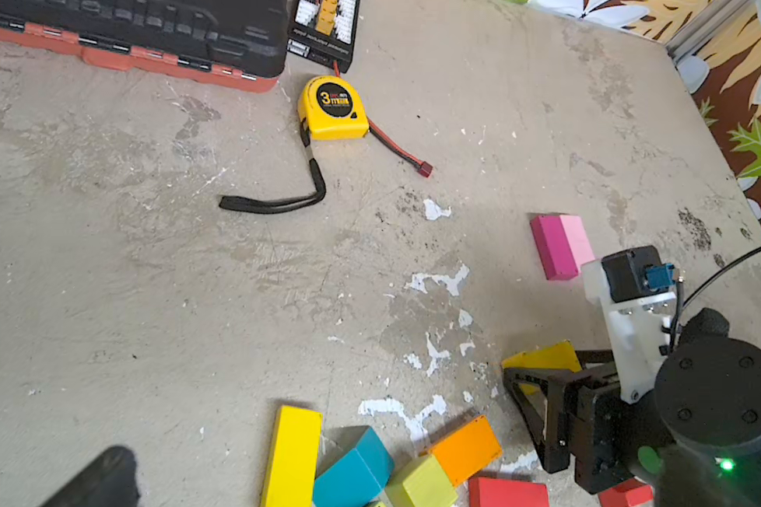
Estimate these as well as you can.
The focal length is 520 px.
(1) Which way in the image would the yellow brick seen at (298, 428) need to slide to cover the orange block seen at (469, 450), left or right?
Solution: Right.
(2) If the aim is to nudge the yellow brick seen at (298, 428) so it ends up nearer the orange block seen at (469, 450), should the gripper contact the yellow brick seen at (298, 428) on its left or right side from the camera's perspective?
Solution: Left.
